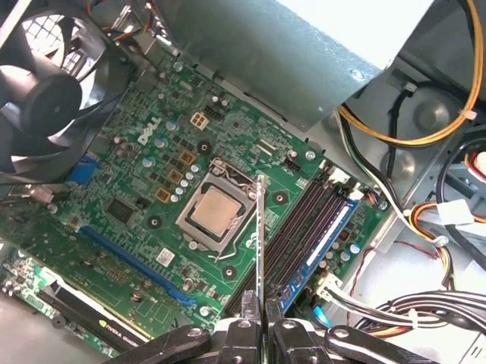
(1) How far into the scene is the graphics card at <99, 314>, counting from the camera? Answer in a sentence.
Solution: It's 18 centimetres away.
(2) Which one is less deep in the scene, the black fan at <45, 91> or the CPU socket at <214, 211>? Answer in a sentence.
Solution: The black fan is in front.
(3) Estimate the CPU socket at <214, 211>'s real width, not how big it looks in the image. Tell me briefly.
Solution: Around 5 centimetres across.
